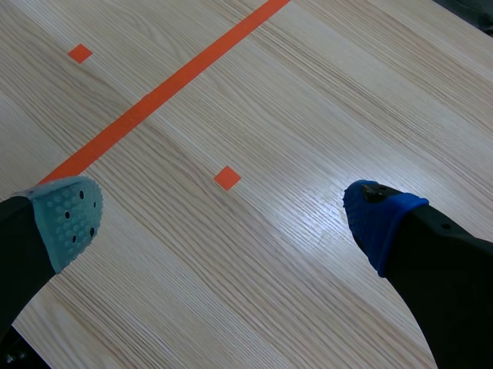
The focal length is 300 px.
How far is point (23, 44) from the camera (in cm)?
32.4
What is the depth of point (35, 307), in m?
0.24
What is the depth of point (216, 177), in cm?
30.3
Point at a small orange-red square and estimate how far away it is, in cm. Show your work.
Location: (226, 178)
Opposite edges: (220, 185), (234, 171)
Size in pixels = √((234 − 220)² + (185 − 171)²) = 20 px
Real size ≈ 2.0 cm
Depth = focal length × real size ÷ size in pixels = 300 × 2.0 ÷ 20 = 30.0 cm
